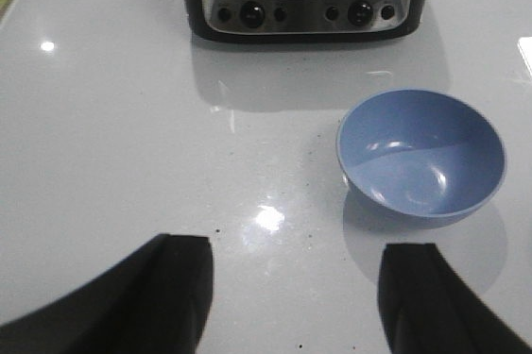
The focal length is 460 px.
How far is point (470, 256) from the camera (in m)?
0.377
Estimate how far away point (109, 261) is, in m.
0.375
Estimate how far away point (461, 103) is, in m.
0.403
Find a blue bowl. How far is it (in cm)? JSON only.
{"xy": [420, 157], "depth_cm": 42.6}
